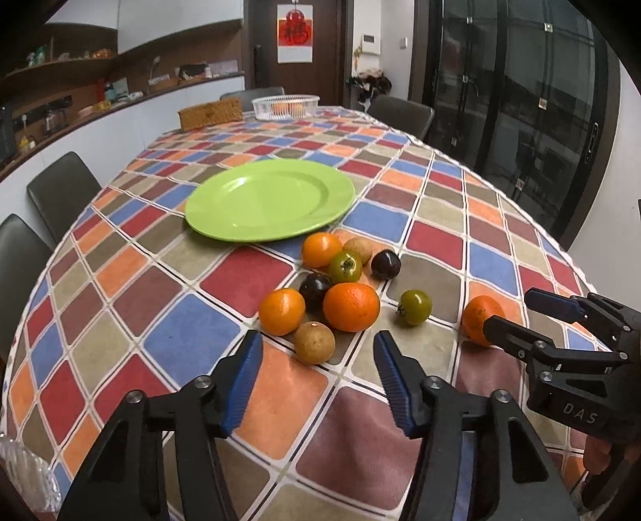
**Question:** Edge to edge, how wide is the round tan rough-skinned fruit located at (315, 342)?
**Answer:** 1 in.

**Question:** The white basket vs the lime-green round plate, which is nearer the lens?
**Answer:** The lime-green round plate.

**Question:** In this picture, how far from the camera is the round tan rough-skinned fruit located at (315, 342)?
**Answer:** 6 in.

